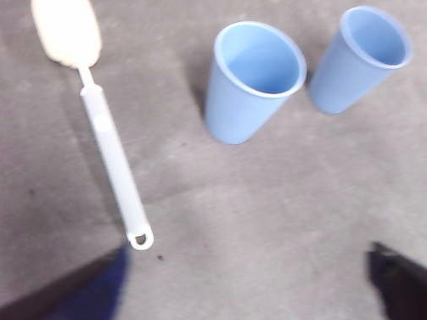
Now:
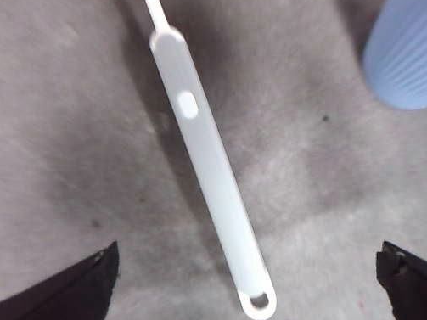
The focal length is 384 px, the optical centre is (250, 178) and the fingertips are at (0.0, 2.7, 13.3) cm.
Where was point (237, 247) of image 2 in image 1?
[128, 204]
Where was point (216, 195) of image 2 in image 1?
[117, 173]
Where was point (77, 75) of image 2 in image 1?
[29, 107]
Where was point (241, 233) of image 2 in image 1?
[131, 196]
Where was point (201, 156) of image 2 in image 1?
[108, 152]
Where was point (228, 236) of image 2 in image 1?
[123, 197]
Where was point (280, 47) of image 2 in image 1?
[158, 106]
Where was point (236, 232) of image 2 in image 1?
[128, 194]
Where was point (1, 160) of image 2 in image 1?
out of view
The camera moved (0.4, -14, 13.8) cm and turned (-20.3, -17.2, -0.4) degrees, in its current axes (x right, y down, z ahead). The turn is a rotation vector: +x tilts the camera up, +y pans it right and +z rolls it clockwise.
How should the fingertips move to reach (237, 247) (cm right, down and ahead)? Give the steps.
Match in image 1: (128, 204)
Lens distortion: small
With the camera's turn undone = (128, 204) rotated by (20.3, 17.2, 0.4) degrees = (246, 65)
Shift in y = 65 − 247 = -182 px
Pixels from centre = 65 − 178 = -113 px
Depth = (focal length × move down − pixels from centre × move ahead) / shift = (384 × (-14) − (-113) × 13.8) / (-182) = (-5376 − (-1559.4)) / (-182) = -3816.6 / (-182) = 21.0 cm
Right of the camera = (x − centre x) × depth / focal length = (237 − 250) × 21.0 / 384 = -0.7 cm
Down from the camera = (y − centre y) × depth / focal length = (247 − 178) × 21.0 / 384 = 3.8 cm
Offset = (right, down, depth) − fingertips = (-0.7, 3.8, 21.0) − (0.0, 2.7, 13.3) = (-0.7, 1.1, 7.7) cm
Would closing now pinch that exact spot? no
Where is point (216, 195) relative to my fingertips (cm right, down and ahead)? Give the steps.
Match in image 1: (117, 173)
Lens distortion: small
With the camera's turn undone = (117, 173) rotated by (20.3, 17.2, 0.4) degrees = (234, 33)
Shift in y = 33 − 195 = -162 px
Pixels from centre = 33 − 178 = -145 px
Depth = (focal length × move down − pixels from centre × move ahead) / shift = (384 × (-14) − (-145) × 13.8) / (-162) = (-5376 − (-2001)) / (-162) = -3375 / (-162) = 20.8 cm
Right of the camera = (x − centre x) × depth / focal length = (216 − 250) × 20.8 / 384 = -1.8 cm
Down from the camera = (y − centre y) × depth / focal length = (195 − 178) × 20.8 / 384 = 0.9 cm
Offset = (right, down, depth) − fingertips = (-1.8, 0.9, 20.8) − (0.0, 2.7, 13.3) = (-1.8, -1.8, 7.5) cm
Would closing now pinch that exact spot? no
